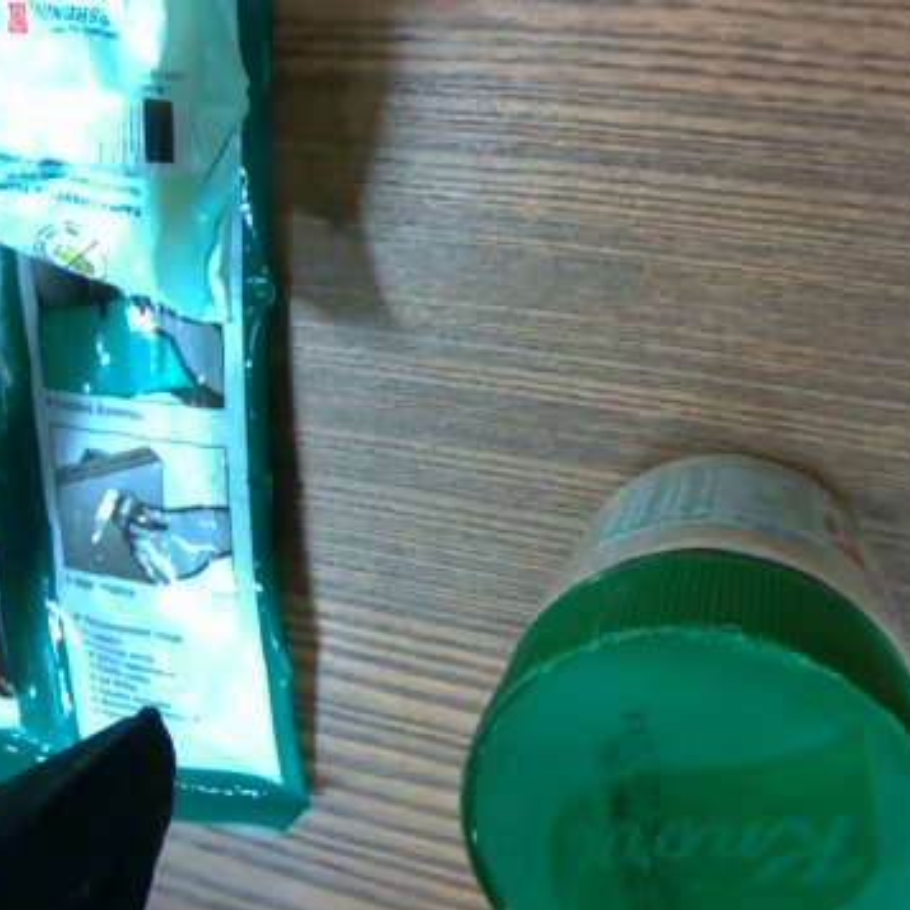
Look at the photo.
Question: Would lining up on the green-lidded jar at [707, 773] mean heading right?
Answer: Yes.

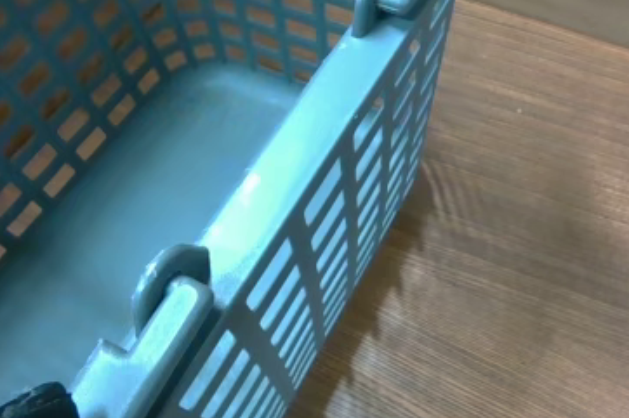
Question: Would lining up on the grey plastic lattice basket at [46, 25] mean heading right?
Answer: No.

